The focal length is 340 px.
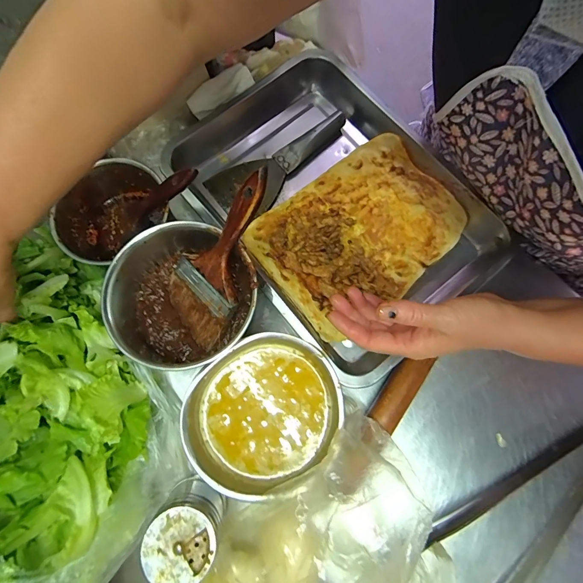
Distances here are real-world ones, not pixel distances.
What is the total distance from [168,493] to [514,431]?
39.4 cm

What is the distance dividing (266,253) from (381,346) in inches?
8.28

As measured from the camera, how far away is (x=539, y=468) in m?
0.362

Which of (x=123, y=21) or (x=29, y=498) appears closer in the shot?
(x=123, y=21)

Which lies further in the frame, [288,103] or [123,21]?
[288,103]

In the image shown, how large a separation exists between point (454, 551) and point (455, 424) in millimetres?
128

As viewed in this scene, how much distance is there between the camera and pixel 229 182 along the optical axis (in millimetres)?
479

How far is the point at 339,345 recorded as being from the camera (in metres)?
0.429

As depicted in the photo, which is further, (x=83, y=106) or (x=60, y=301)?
(x=60, y=301)

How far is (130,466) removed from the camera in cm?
35.6

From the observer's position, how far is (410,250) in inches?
17.45

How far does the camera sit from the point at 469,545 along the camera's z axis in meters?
0.371

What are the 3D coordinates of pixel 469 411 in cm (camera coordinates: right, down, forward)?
(21.0, 14.1, 40.1)

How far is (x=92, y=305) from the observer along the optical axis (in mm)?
405

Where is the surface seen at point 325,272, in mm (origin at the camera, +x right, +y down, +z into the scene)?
(43, -25, 441)

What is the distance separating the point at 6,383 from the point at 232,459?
216mm

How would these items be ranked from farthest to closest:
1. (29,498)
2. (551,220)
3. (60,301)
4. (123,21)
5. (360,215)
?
(360,215), (60,301), (29,498), (551,220), (123,21)

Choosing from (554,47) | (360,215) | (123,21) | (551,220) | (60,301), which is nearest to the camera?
(554,47)

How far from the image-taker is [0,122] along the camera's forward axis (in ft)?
0.716

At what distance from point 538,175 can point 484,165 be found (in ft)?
0.207

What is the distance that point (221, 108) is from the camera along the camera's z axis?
454 millimetres

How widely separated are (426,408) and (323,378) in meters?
0.140

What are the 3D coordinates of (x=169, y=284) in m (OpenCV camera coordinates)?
(-0.145, -0.008, 0.406)
